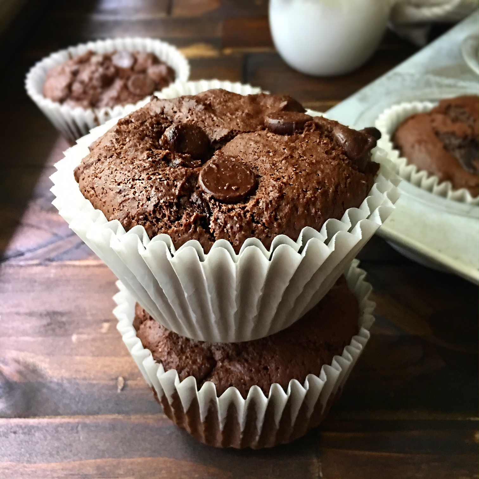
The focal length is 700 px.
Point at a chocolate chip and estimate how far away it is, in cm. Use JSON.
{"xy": [226, 179], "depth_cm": 15.1}
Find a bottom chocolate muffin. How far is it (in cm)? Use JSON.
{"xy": [253, 369], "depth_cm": 17.5}
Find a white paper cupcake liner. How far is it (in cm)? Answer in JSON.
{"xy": [223, 273], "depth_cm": 15.0}
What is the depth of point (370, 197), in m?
0.16
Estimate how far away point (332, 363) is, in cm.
17.7
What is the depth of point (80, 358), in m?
0.21
